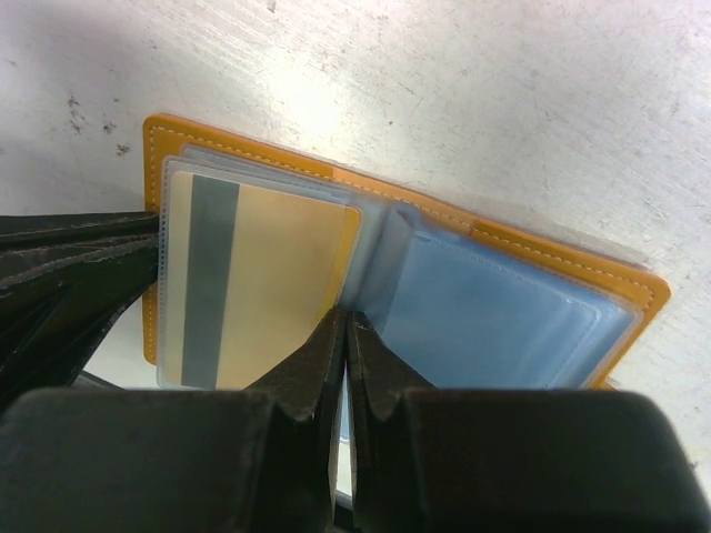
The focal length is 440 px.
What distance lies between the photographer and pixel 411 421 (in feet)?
0.117

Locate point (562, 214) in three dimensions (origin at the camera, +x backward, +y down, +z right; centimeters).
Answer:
(-12.4, -1.4, 6.0)

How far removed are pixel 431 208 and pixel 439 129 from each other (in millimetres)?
23

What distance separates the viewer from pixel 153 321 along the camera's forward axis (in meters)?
0.168

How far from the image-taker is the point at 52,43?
12.4cm

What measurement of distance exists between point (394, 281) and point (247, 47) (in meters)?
0.076

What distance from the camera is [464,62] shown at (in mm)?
109

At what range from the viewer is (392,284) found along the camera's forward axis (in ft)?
0.427

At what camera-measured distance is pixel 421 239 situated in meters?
0.121

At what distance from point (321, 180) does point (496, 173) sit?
1.96 inches

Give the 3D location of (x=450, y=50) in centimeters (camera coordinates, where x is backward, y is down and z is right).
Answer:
(-10.9, -5.4, 2.4)

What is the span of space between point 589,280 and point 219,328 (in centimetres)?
12.1

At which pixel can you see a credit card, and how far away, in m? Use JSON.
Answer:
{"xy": [284, 278], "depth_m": 0.141}

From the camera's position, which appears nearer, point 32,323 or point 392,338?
point 32,323

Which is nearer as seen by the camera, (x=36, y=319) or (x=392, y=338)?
(x=36, y=319)

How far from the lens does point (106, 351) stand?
0.611ft

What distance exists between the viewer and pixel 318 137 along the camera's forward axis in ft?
0.410

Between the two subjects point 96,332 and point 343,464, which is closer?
point 96,332
